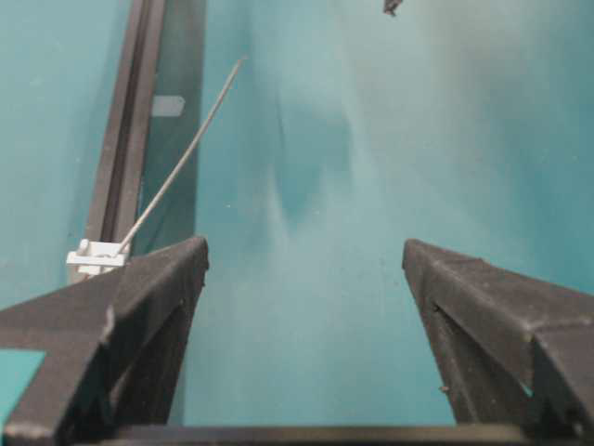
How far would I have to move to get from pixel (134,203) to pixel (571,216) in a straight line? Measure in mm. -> ~276 mm
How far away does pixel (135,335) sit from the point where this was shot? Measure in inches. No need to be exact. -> It's 4 in away.
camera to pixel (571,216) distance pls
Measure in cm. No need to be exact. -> Estimated at 39 cm.
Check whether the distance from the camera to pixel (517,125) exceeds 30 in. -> nope
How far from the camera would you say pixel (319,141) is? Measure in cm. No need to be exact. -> Depth: 38 cm.
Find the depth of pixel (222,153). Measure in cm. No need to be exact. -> 35 cm, roughly.
